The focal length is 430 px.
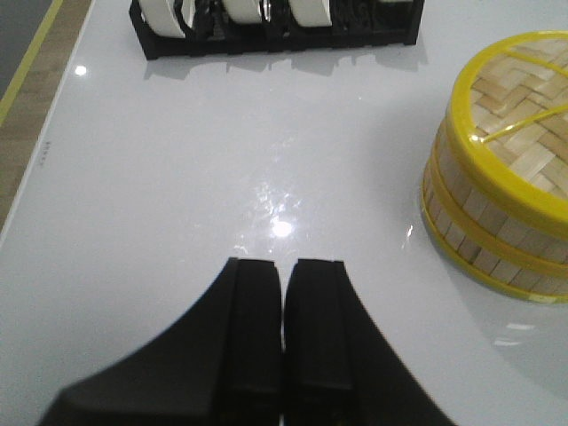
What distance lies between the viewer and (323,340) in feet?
0.27

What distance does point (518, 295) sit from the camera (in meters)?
0.41

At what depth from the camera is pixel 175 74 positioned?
640 mm

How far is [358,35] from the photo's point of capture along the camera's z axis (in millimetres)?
625

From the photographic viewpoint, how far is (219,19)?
650 millimetres

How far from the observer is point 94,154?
562mm

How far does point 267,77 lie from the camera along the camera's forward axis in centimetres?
62.3

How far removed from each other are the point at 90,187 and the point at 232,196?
176 mm

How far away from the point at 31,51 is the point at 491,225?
7.082 feet

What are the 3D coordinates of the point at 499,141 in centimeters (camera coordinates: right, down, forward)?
(17.0, -4.1, 34.9)

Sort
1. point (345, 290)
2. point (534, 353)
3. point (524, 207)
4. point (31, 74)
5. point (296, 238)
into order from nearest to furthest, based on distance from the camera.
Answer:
point (345, 290), point (524, 207), point (534, 353), point (296, 238), point (31, 74)

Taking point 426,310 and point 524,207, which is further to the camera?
point 426,310

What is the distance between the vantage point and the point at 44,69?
189.2 cm

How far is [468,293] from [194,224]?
29.4cm

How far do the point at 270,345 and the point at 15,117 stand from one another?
78.60 inches

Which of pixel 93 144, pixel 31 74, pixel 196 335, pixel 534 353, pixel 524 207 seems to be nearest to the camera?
pixel 196 335

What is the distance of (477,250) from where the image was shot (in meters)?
0.40

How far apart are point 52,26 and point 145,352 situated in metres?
2.41

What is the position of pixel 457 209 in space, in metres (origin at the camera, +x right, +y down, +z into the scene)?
(0.157, 0.014, 0.398)

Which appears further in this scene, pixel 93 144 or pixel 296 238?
pixel 93 144

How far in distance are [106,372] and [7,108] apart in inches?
80.81

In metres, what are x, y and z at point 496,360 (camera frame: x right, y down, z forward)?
(0.188, 0.149, 0.390)

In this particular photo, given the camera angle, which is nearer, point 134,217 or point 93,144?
point 134,217
